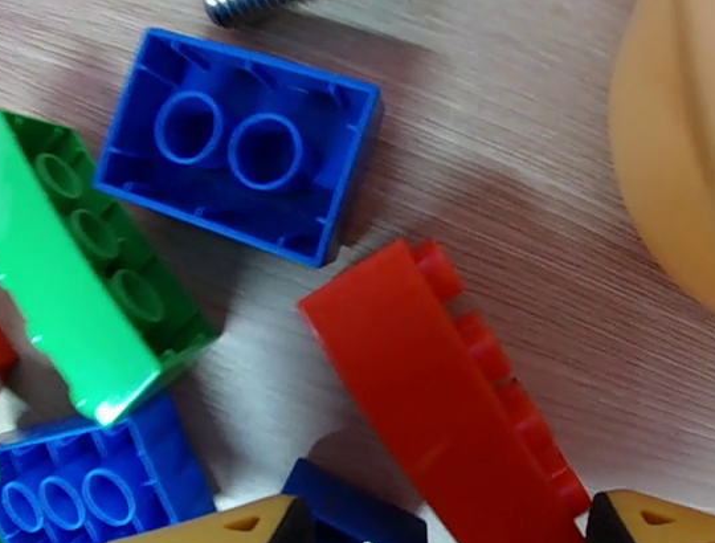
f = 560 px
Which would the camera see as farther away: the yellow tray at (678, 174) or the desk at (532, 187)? The desk.
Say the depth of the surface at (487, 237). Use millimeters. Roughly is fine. About 111 millimeters.
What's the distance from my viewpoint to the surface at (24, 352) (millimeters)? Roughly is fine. About 126 millimeters.
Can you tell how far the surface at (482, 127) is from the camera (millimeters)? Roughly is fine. About 109 millimeters.
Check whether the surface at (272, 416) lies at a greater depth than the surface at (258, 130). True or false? True.
